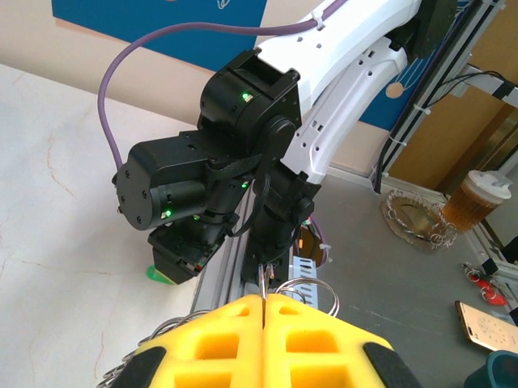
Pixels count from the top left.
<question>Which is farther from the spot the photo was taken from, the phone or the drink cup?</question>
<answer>the drink cup</answer>
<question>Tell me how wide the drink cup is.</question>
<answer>approximately 8.4 cm</answer>
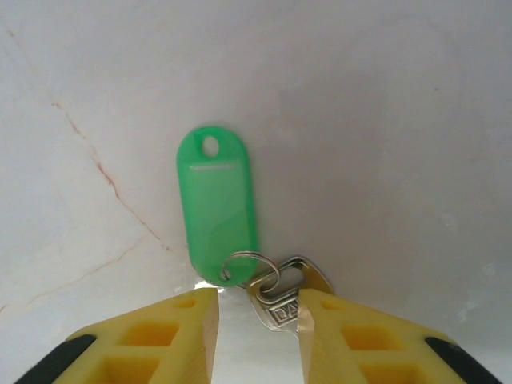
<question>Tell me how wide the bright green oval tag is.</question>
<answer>approximately 2.2 cm</answer>
